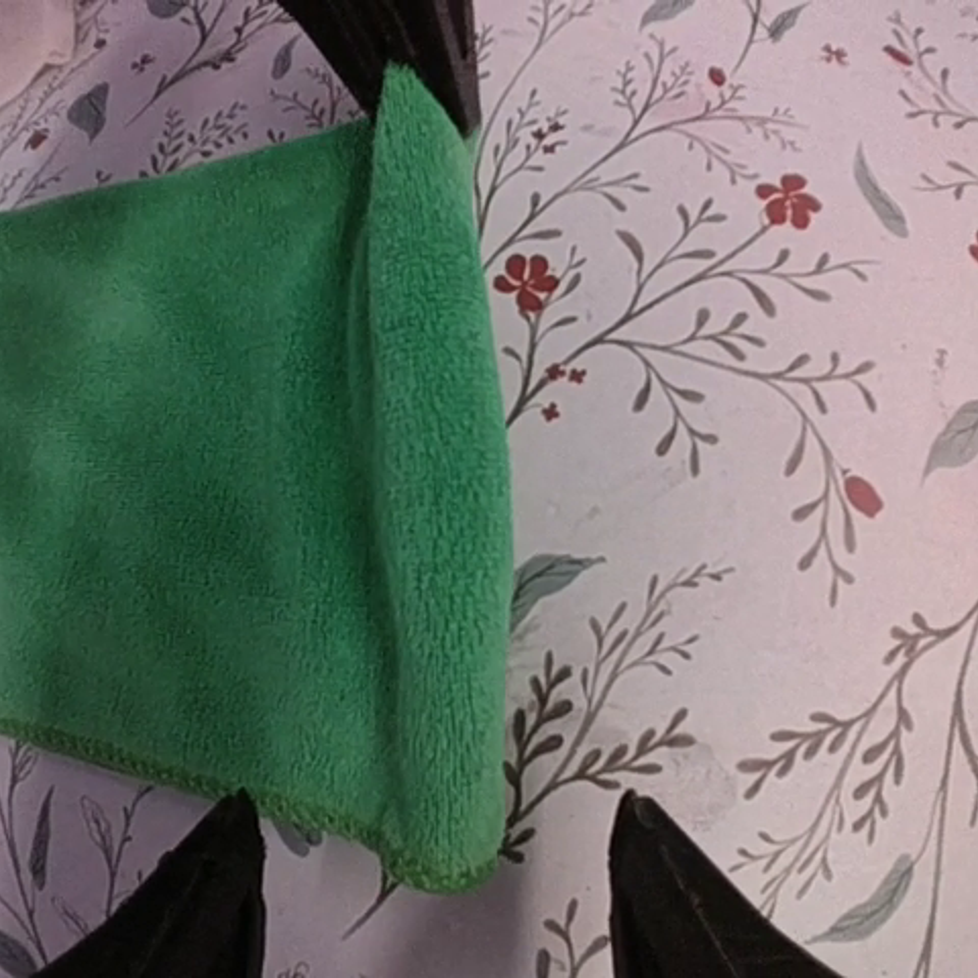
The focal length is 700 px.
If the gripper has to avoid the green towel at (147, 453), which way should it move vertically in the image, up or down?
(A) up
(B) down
(B) down
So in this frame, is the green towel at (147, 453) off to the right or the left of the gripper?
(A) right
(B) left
(B) left
